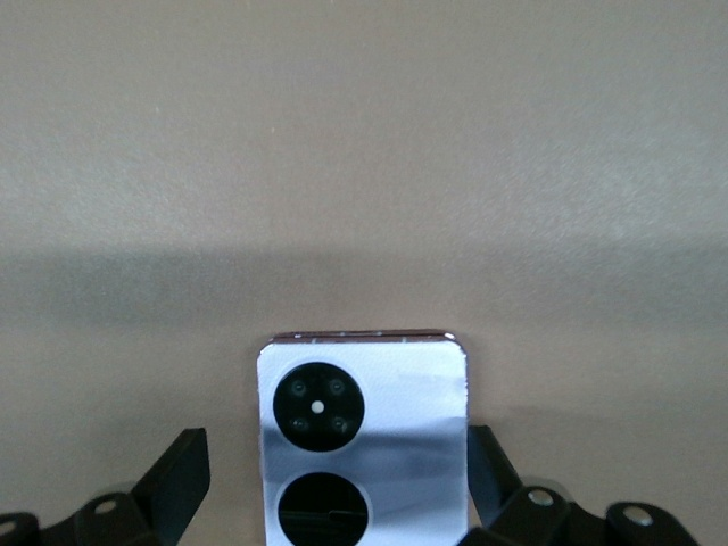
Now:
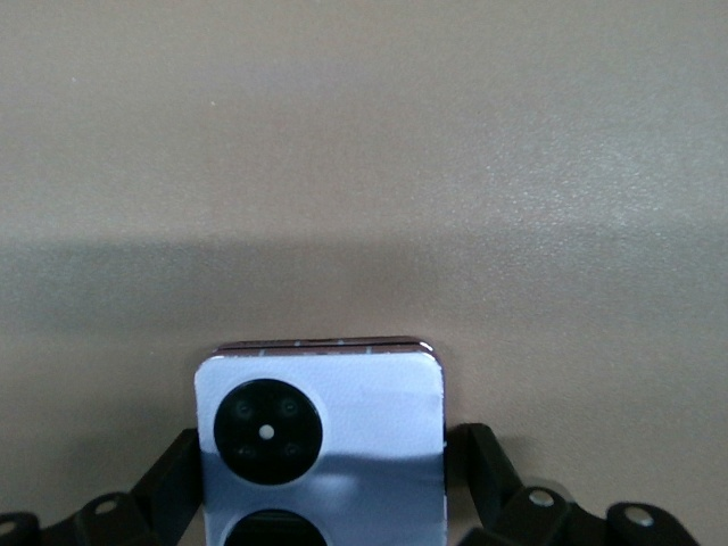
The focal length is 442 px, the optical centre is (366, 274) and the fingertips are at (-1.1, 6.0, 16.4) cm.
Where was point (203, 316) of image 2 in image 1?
[260, 310]
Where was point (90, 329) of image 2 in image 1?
[164, 319]
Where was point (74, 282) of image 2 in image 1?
[152, 279]
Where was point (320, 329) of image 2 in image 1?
[360, 322]
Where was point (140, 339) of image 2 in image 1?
[206, 329]
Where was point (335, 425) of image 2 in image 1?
[375, 402]
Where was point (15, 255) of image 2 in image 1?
[104, 255]
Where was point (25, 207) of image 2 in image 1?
[114, 215]
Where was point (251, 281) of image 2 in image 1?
[303, 281]
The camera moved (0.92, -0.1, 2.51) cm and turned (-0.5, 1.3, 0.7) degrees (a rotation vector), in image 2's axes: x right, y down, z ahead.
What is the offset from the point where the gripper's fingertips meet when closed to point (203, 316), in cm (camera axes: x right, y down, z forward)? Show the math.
In image 1: (260, 310)
Lens distortion: small
Corrected for the turn = (260, 310) rotated by (0.5, -1.3, -0.7) degrees = (250, 308)
Parallax in x = 250 - 203 = 47 px
Pixels from centre = 250 - 366 = -116 px
Depth = (focal length · move right - pixels from centre · move ahead) / parallax = (442 · 0.92 - (-116) · 2.51) / 47 = (406.64 - (-291.16)) / 47 = 697.8 / 47 = 14.8 cm
Right of the camera = (x - centre x) · depth / focal length = (203 - 366) · 14.8 / 442 = -5.5 cm
Down from the camera = (y - centre y) · depth / focal length = (316 - 274) · 14.8 / 442 = 1.4 cm
Offset = (right, down, depth) - fingertips = (-5.5, 1.4, 14.8) - (-1.1, 6.0, 16.4) = (-4.4, -4.6, -1.6) cm
Between the fingers? no
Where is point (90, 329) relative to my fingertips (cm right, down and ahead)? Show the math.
In image 1: (164, 319)
Lens distortion: small
Corrected for the turn = (164, 319) rotated by (0.5, -1.3, -0.7) degrees = (152, 318)
Parallax in x = 152 - 90 = 62 px
Pixels from centre = 152 - 366 = -214 px
Depth = (focal length · move right - pixels from centre · move ahead) / parallax = (442 · 0.92 - (-214) · 2.51) / 62 = (406.64 - (-537.14)) / 62 = 943.78 / 62 = 15.2 cm
Right of the camera = (x - centre x) · depth / focal length = (90 - 366) · 15.2 / 442 = -9.5 cm
Down from the camera = (y - centre y) · depth / focal length = (329 - 274) · 15.2 / 442 = 1.9 cm
Offset = (right, down, depth) - fingertips = (-9.5, 1.9, 15.2) - (-1.1, 6.0, 16.4) = (-8.4, -4.1, -1.2) cm
Between the fingers? no
